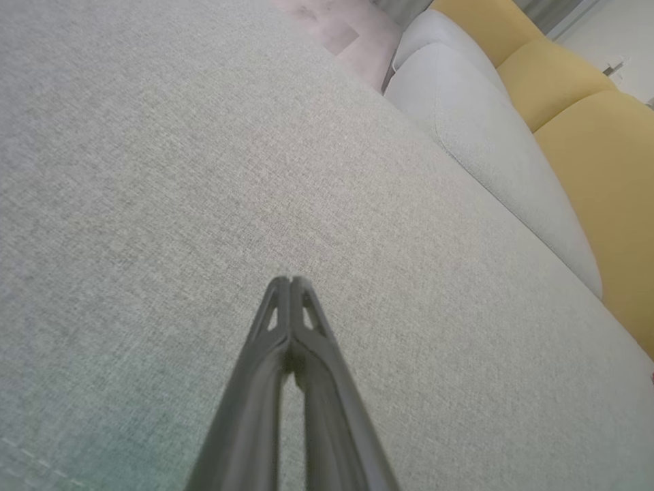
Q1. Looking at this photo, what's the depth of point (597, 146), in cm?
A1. 116.4

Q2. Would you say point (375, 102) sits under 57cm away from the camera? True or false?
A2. True.

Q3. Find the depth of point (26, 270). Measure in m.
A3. 0.103

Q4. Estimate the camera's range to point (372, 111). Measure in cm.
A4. 33.4

